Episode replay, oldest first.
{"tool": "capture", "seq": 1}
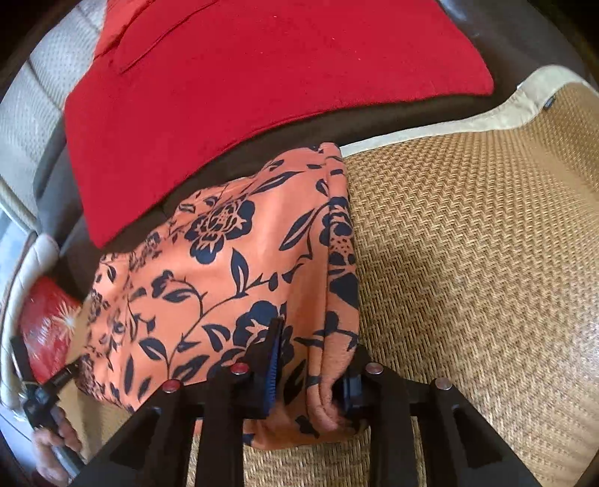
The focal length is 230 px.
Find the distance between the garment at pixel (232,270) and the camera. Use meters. about 0.161 m
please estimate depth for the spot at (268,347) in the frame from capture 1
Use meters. about 0.099 m
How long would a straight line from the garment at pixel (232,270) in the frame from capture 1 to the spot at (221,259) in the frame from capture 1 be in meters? about 0.015 m
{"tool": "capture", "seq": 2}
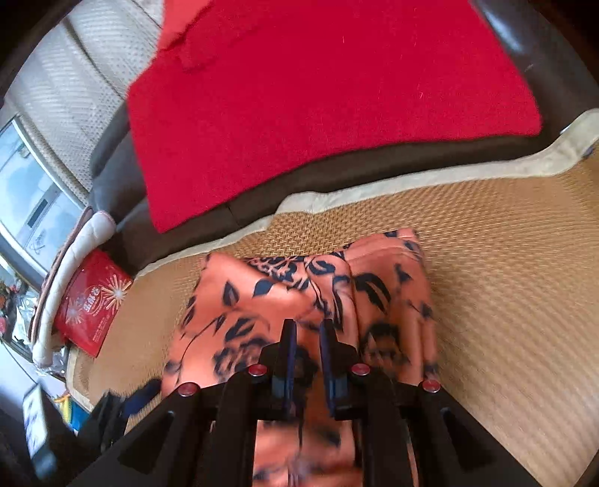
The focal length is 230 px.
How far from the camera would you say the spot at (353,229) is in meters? about 0.278 m
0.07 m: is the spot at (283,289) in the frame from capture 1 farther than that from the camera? yep
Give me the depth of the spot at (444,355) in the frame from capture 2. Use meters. about 0.154 m
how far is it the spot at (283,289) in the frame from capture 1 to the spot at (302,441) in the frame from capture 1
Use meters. about 0.090 m
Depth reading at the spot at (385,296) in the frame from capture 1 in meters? about 0.162 m
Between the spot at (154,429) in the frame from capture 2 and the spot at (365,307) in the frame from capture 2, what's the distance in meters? about 0.138 m
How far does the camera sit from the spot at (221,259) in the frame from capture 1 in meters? about 0.166 m
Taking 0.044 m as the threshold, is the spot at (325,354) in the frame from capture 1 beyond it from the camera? yep
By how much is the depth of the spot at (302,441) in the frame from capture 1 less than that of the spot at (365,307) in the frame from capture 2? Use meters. 0.063 m
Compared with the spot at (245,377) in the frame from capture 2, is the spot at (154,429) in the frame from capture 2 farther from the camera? nope
